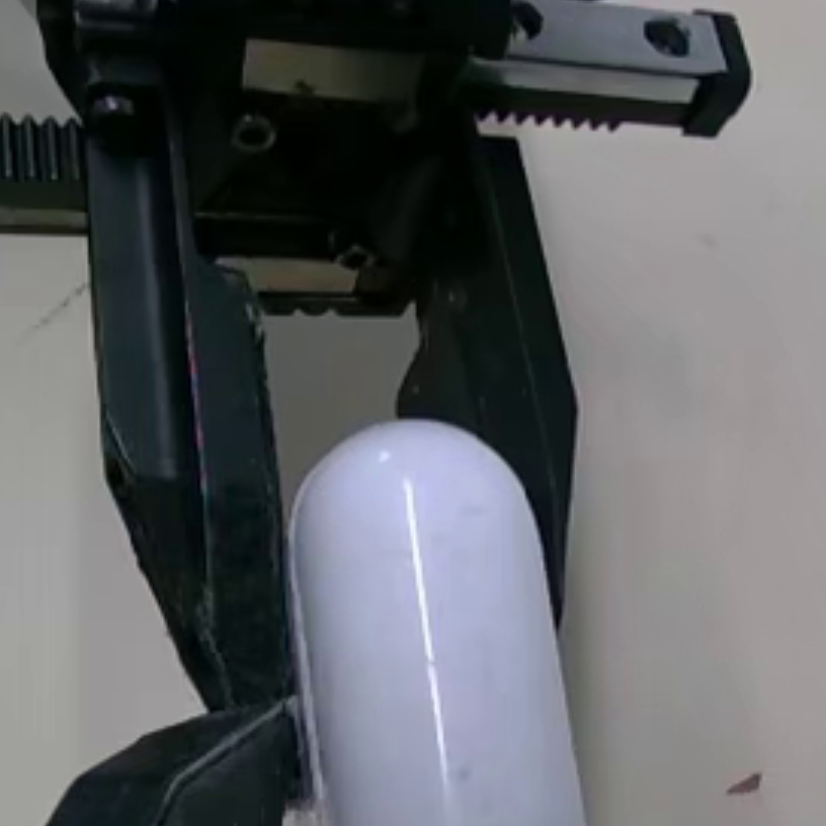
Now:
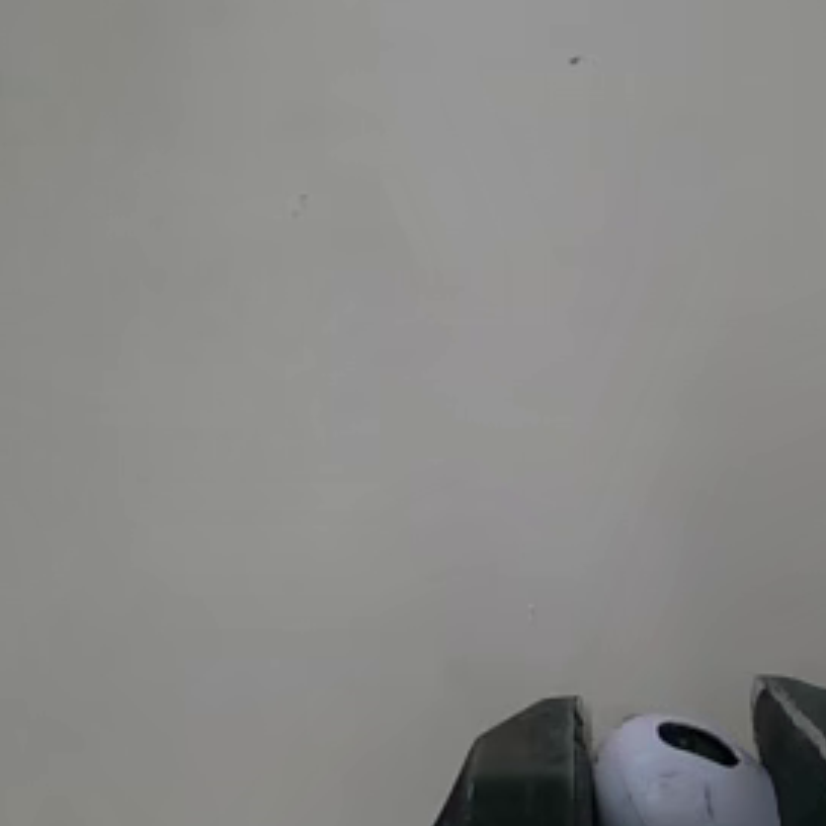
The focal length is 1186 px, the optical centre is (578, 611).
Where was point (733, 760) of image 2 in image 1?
on the gripper
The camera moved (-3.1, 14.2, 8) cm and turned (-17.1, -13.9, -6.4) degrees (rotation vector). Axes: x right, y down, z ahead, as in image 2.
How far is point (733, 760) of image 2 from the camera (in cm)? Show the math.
In image 1: it moves with the camera, so can't triangulate
Depth ≈ 9.0 cm
